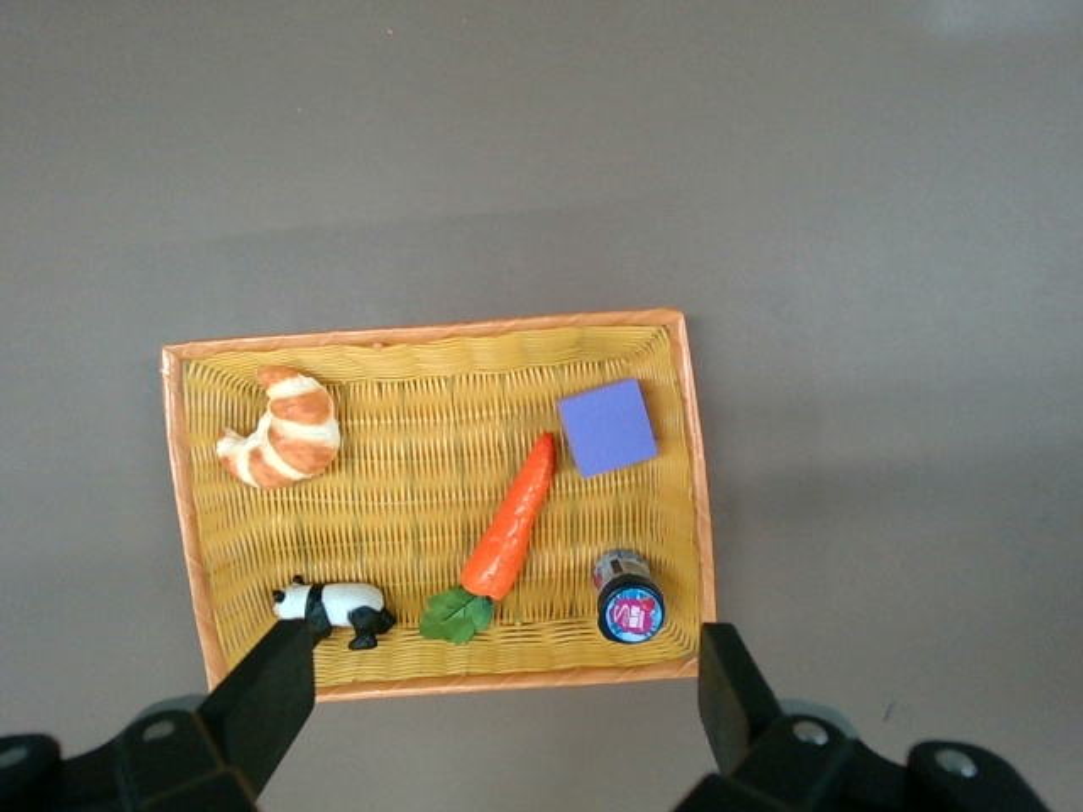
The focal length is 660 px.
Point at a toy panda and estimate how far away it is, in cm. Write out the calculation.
Location: (325, 604)
Endpoints: (275, 605), (395, 621)
Size in pixels = √((395 − 275)² + (621 − 605)²) = 121 px
Real size ≈ 9.7 cm
Depth = focal length × real size ÷ size in pixels = 660 × 9.7 ÷ 121 = 52.9 cm
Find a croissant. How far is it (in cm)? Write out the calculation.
Location: (295, 440)
Endpoints: (254, 486), (314, 381)
Size in pixels = √((314 − 254)² + (486 − 381)²) = 121 px
Real size ≈ 9.5 cm
Depth = focal length × real size ÷ size in pixels = 660 × 9.5 ÷ 121 = 51.8 cm
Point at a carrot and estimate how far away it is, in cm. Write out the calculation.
Location: (494, 565)
Endpoints: (479, 594), (554, 443)
Size in pixels = √((554 − 479)² + (594 − 443)²) = 169 px
Real size ≈ 13.5 cm
Depth = focal length × real size ÷ size in pixels = 660 × 13.5 ÷ 169 = 52.7 cm
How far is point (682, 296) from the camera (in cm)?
55.1
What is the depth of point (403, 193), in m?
0.545
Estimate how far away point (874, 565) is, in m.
0.566
